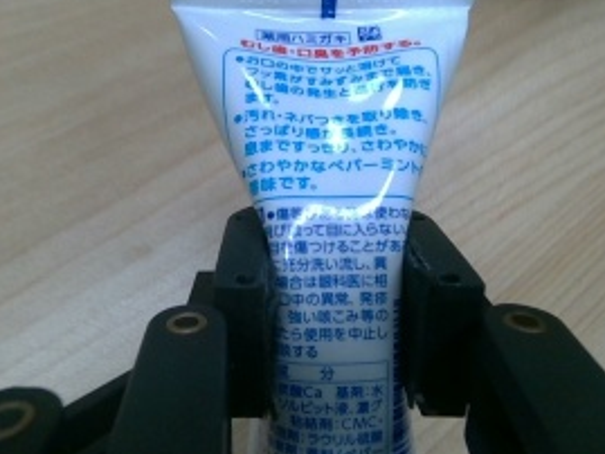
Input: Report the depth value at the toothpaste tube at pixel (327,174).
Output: 89 mm
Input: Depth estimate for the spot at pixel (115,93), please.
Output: 171 mm
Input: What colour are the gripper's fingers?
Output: The gripper's fingers are black.
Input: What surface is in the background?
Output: The background is a light surface with a wood grain.
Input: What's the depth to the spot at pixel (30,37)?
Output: 173 mm
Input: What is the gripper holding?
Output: A tube of toothpaste
